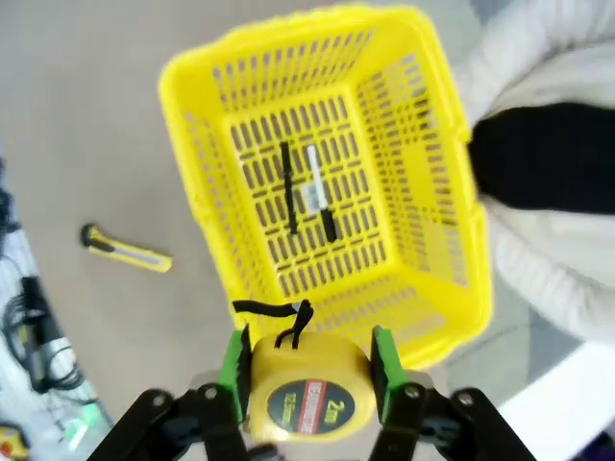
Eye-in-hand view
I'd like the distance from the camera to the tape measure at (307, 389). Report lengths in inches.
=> Approx. 4.6 inches
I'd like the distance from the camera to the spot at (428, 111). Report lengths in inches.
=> Approx. 13.0 inches
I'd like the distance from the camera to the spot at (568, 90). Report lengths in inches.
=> Approx. 11.6 inches
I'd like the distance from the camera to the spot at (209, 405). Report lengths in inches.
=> Approx. 3.5 inches
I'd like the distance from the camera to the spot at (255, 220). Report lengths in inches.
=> Approx. 18.3 inches
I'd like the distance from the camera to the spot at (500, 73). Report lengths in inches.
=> Approx. 14.5 inches
